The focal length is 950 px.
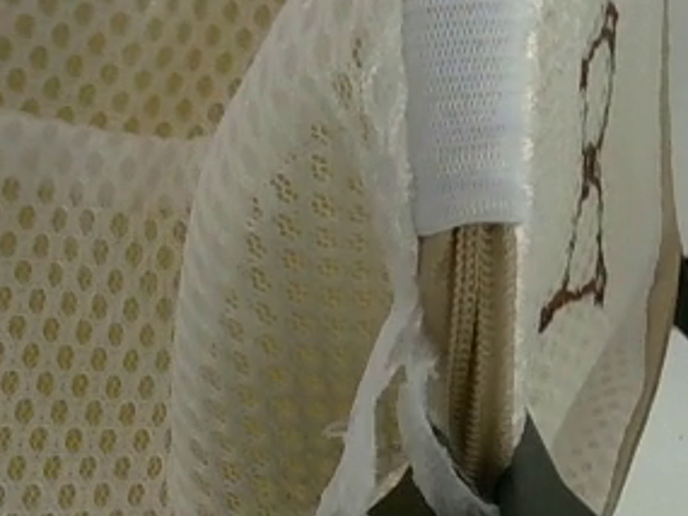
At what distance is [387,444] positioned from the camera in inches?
4.39

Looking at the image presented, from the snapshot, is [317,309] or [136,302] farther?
[136,302]

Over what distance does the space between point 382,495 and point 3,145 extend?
0.319 feet

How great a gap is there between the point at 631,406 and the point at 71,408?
11.1 centimetres

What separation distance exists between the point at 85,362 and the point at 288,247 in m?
0.05

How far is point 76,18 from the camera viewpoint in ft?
0.57

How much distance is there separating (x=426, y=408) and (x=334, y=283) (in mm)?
36

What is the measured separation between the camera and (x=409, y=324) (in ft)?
0.35

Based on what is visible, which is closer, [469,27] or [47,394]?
[469,27]

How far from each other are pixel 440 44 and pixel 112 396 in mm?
98

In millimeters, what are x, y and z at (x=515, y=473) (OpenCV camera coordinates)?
(20, 25, 108)

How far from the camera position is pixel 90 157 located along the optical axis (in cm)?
17.1

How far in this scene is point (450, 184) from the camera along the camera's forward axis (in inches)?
3.97

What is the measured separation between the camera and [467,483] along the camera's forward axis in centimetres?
10.6

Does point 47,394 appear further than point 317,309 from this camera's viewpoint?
Yes

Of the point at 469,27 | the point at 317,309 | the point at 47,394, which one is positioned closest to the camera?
the point at 469,27

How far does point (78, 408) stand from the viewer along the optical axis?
0.17 meters

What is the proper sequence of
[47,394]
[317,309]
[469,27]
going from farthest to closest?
[47,394], [317,309], [469,27]

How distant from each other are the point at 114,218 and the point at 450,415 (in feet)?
0.29

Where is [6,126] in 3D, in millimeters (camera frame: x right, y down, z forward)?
(-55, -22, 168)

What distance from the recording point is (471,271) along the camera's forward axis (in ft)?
0.33

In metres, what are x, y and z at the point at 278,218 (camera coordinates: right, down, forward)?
(-0.009, -0.005, 0.135)

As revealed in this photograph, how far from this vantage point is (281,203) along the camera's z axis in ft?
0.44
